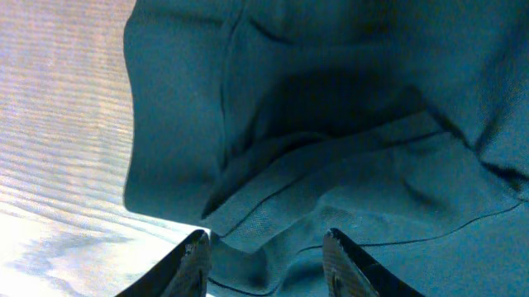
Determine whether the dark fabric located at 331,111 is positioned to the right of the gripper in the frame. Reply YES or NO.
YES
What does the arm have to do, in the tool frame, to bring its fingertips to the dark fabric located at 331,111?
right: 4.0 cm; up: 2.1 cm; forward: 8.5 cm
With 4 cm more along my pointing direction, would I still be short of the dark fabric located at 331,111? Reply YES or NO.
YES
